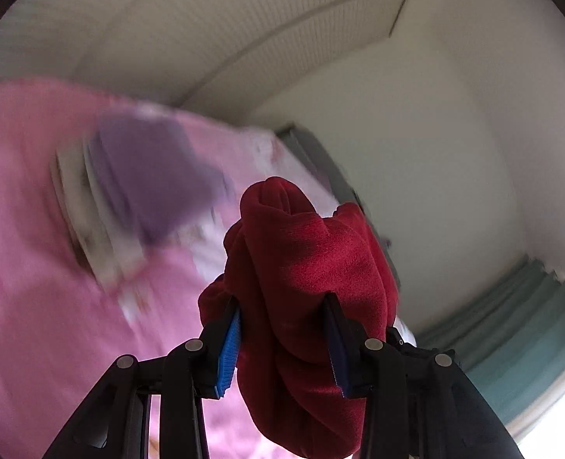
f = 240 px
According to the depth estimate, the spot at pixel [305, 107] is 2.05 metres from the camera.
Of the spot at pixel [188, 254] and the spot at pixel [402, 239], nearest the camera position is the spot at pixel [188, 254].
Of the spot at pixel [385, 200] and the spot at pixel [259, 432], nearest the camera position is the spot at pixel [259, 432].
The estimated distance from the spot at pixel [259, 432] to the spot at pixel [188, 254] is 0.34 metres.
